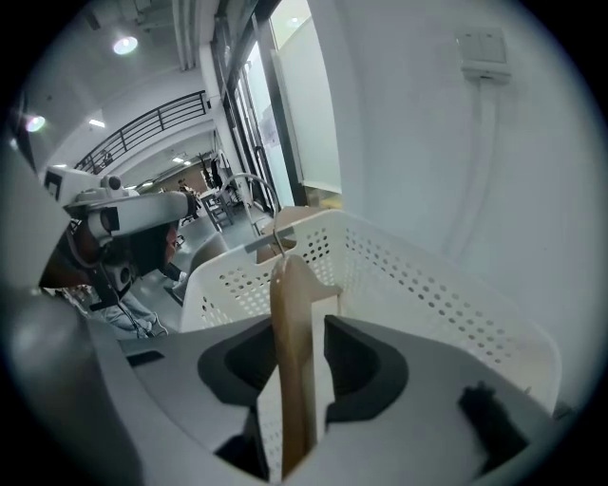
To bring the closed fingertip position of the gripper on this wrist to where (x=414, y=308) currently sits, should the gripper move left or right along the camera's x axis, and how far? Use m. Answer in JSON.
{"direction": "right", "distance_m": 0.163}

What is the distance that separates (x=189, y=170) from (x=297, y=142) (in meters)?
4.451

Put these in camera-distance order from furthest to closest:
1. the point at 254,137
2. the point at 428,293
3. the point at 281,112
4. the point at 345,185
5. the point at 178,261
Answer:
the point at 178,261
the point at 254,137
the point at 281,112
the point at 345,185
the point at 428,293

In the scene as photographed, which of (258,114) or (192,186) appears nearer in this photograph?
(258,114)

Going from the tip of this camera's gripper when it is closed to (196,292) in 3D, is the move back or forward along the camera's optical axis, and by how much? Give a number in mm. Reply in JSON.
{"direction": "forward", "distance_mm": 51}

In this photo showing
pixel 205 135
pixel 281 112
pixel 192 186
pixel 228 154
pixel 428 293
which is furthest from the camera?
pixel 192 186

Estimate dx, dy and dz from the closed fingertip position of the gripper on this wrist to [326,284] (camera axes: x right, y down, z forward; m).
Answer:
(0.055, 0.043, 0.221)

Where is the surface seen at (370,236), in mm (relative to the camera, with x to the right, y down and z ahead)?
(97, -10, 203)

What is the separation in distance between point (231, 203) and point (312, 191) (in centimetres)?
266.3

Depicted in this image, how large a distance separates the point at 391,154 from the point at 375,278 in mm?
283

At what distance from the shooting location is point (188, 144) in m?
3.052

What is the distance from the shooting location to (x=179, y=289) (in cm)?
64.3

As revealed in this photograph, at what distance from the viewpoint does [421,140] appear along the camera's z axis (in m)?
0.202

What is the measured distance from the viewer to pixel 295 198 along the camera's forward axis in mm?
1503

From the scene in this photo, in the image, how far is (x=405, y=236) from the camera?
34.2 centimetres

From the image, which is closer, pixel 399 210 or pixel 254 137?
pixel 399 210

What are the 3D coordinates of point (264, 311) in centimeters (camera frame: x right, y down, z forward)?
(-8.4, 13.9, 26.9)

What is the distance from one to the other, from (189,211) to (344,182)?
42.6cm

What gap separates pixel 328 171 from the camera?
0.998 m

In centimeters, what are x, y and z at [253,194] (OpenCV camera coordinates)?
(-125.2, -117.2, 318.4)

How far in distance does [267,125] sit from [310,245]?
173.4cm

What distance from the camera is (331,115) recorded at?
2.261ft

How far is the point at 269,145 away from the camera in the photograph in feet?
4.966

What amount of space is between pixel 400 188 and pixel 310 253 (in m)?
0.269

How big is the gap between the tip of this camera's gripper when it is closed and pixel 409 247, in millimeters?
148

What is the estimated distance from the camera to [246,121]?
5.052ft

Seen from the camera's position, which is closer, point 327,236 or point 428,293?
point 428,293
